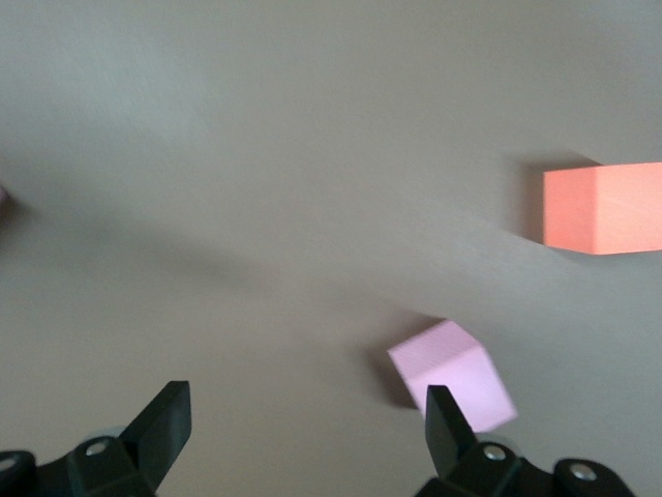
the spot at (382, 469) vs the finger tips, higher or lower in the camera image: lower
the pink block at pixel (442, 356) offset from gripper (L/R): right by 9cm
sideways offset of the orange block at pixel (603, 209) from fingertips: right by 20cm
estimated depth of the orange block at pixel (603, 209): 28cm
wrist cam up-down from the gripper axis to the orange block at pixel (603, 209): up by 8cm
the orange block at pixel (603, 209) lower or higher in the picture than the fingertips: higher
